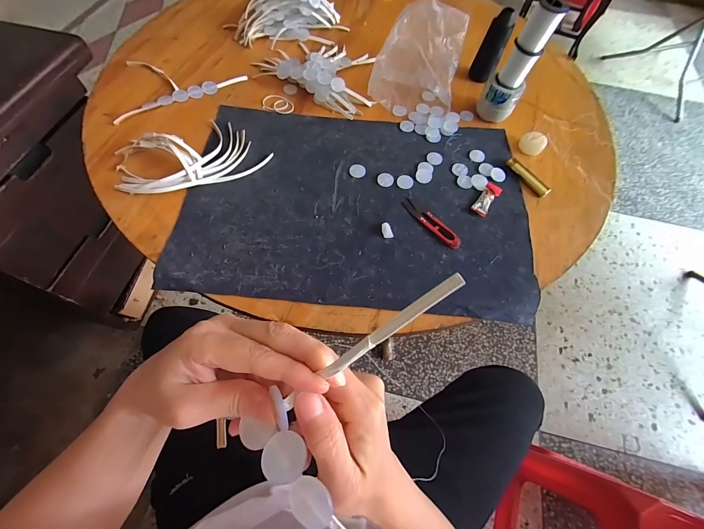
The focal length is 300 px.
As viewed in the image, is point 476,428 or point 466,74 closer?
point 476,428

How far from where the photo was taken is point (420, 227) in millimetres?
440

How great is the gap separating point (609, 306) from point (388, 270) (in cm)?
116.7

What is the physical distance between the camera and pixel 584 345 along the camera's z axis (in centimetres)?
106.8

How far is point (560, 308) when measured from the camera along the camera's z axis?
1.112 metres

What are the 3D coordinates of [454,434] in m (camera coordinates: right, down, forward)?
(0.162, 0.267, 0.477)

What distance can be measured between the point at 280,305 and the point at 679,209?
5.602ft

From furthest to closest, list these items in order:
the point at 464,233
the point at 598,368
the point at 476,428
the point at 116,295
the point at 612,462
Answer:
the point at 598,368
the point at 612,462
the point at 116,295
the point at 476,428
the point at 464,233

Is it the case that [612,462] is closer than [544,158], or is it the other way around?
[544,158]

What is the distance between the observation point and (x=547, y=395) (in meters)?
1.005

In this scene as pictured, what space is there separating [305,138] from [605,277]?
4.141 feet

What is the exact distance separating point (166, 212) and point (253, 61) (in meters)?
0.361

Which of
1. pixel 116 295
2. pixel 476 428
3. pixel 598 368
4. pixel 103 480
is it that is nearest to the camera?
pixel 103 480

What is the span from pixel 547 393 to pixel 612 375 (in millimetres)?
249

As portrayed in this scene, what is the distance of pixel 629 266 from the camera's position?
46.09 inches

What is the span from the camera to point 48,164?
0.574m

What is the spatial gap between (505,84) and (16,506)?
749 mm

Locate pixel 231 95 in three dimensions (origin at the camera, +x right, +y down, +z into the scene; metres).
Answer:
(-0.216, -0.301, 0.541)

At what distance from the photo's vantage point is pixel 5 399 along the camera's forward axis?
2.970 feet

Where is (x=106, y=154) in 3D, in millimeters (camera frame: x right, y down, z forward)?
(-377, -168, 463)

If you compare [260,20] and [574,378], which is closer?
[260,20]

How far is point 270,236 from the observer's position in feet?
1.384

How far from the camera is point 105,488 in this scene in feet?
0.745
